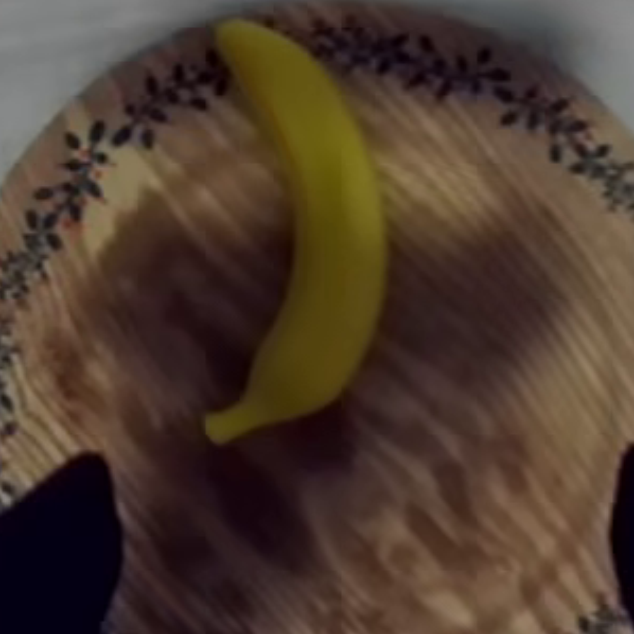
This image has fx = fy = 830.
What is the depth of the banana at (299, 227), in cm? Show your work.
Actual span ≈ 12.7 cm
Endpoints: (293, 416), (305, 50)
Apparent span = √((305 - 293)² + (416 - 50)²) = 366 px
Depth = focal length × actual span / apparent span = 830 × 12.7 / 366 = 28.8 cm
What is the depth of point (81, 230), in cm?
28.6
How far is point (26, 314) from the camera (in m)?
0.28
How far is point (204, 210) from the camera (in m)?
0.30
